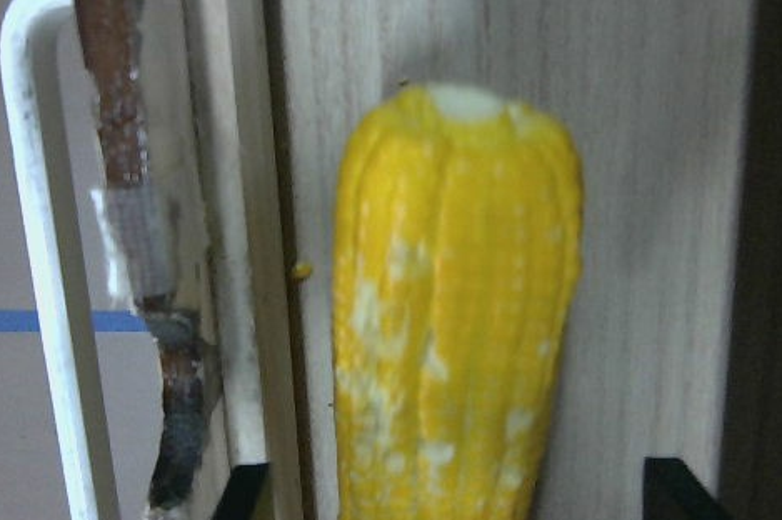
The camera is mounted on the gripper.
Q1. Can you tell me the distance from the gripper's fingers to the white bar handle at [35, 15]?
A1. Around 13.5 centimetres to the white bar handle at [35, 15].

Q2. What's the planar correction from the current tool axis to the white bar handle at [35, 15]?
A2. In the gripper's own frame, pointing the fingers straight at the white bar handle at [35, 15] calls for a shift of 9.0 centimetres to the left and 9.9 centimetres up.

